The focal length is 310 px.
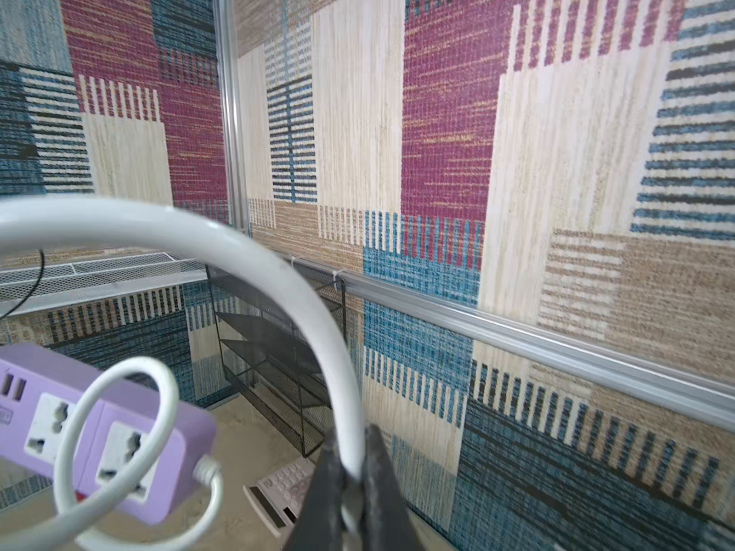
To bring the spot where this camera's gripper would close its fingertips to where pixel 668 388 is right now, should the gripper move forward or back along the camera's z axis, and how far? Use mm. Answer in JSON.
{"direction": "forward", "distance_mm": 212}

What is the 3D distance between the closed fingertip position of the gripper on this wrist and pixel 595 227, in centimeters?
36.4

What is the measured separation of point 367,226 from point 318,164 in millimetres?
158

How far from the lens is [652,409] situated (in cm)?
34.5

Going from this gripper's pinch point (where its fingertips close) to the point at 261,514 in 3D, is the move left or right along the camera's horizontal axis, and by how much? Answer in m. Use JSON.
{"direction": "left", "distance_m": 0.175}

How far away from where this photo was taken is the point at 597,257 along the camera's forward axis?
0.349 m

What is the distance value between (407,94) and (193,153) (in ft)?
1.780

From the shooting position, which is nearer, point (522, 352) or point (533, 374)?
point (522, 352)

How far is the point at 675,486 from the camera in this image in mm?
340

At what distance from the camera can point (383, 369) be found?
602 mm

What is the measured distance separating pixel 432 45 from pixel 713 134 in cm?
29.6

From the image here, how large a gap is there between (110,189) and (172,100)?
0.735 ft

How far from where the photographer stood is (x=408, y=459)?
596 mm

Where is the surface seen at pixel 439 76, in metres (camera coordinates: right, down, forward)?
(0.092, -0.241, 0.406)

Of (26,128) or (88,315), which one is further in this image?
(88,315)

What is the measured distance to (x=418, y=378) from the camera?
55.1 cm

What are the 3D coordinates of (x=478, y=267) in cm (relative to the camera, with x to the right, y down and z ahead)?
(15.2, -1.0, 43.6)

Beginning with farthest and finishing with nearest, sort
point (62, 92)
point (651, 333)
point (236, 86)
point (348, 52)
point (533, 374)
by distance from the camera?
point (236, 86)
point (62, 92)
point (348, 52)
point (533, 374)
point (651, 333)

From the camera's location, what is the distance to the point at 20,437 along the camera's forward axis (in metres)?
0.184

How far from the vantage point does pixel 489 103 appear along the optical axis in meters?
0.378

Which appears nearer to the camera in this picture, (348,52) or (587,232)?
(587,232)

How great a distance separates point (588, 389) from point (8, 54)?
38.14 inches

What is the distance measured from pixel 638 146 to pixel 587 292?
14.3 centimetres

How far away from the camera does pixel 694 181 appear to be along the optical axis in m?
0.291

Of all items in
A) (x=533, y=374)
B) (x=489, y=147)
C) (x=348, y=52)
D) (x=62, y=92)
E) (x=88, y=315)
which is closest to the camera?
(x=489, y=147)

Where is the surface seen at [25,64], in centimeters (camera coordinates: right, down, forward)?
(-57.7, -33.1, 48.8)

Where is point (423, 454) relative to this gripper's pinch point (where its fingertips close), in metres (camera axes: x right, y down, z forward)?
(0.104, 0.251, 0.474)
